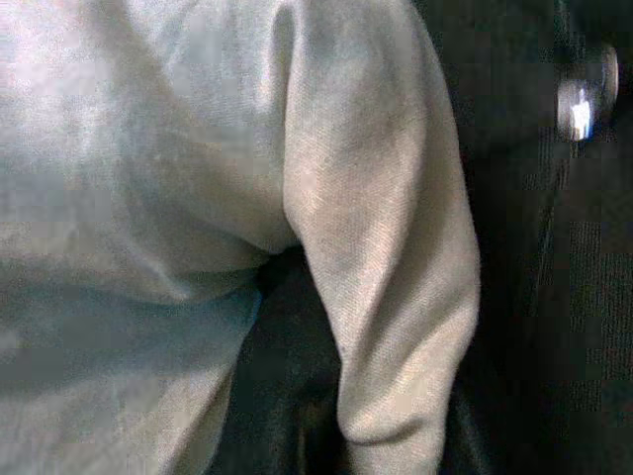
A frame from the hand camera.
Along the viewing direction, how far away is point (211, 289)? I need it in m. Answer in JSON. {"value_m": 0.077}
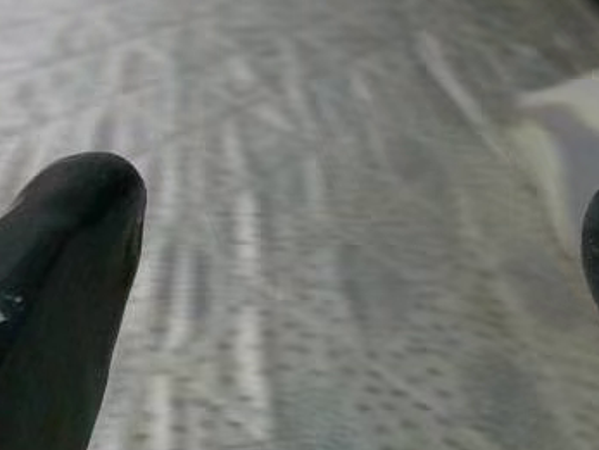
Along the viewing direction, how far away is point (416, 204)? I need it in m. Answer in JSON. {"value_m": 0.657}
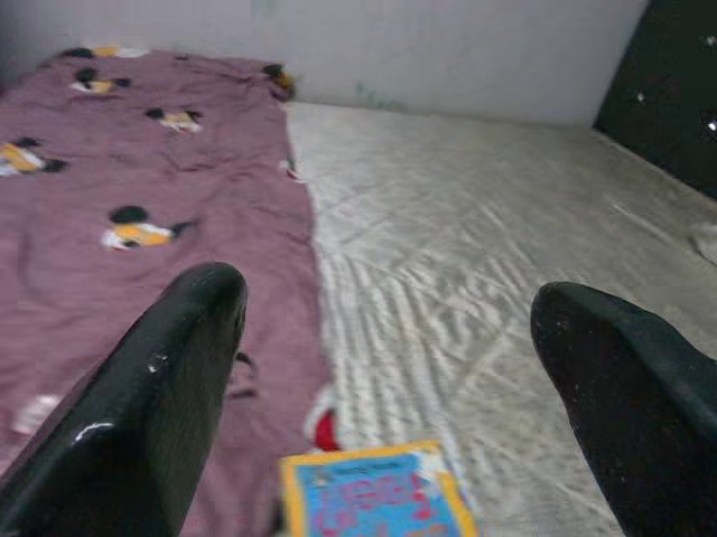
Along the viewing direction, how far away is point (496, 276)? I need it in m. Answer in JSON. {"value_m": 0.731}
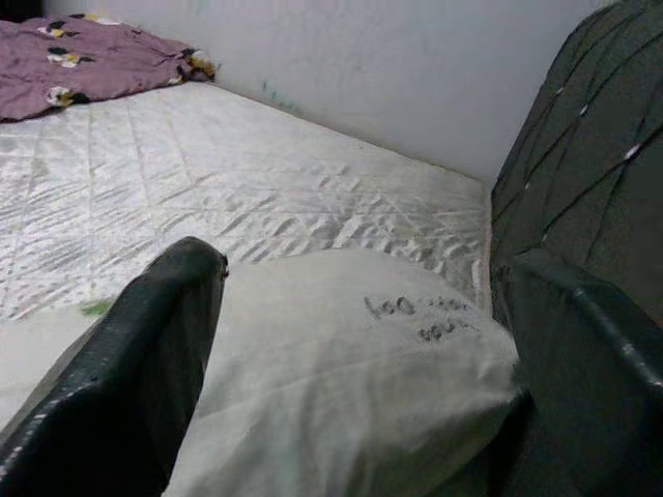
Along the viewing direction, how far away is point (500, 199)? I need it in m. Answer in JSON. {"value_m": 1.069}
